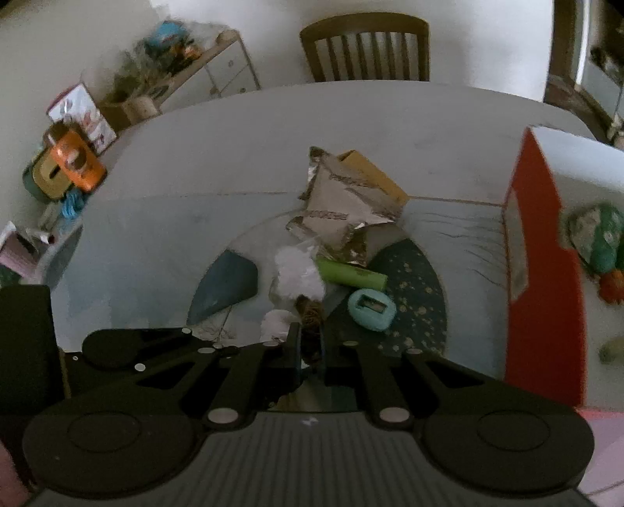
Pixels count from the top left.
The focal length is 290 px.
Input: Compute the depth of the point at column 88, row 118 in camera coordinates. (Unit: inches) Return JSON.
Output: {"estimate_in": 21.2}
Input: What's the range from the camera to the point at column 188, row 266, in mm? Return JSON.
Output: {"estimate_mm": 311}
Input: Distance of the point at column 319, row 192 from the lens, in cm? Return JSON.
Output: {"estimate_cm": 24.4}
